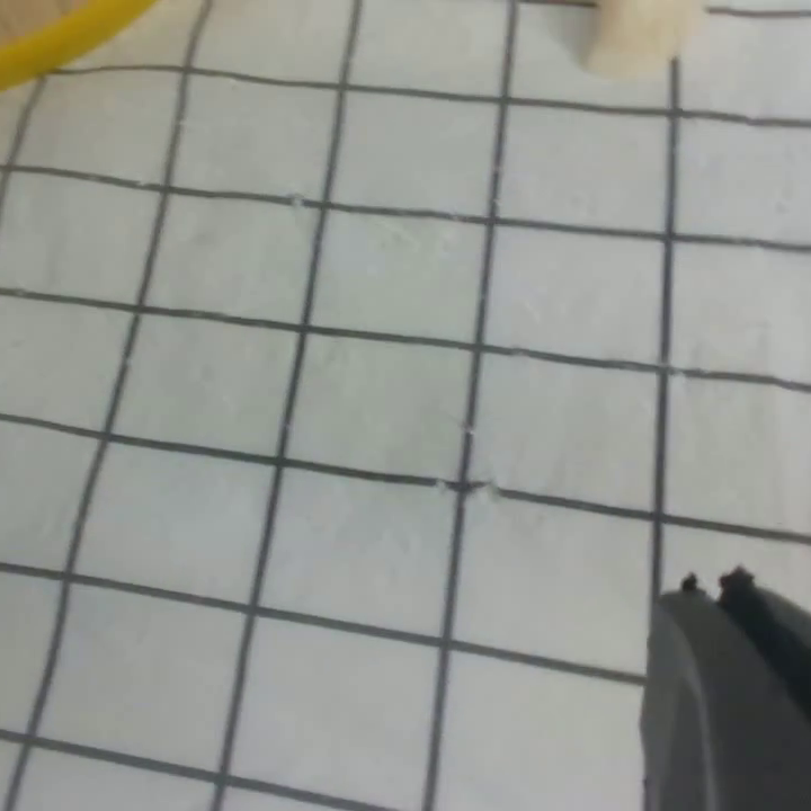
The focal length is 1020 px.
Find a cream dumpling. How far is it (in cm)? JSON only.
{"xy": [638, 34], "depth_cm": 30.8}
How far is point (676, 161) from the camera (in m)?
0.290
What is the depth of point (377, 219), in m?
0.293
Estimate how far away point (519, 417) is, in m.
0.266
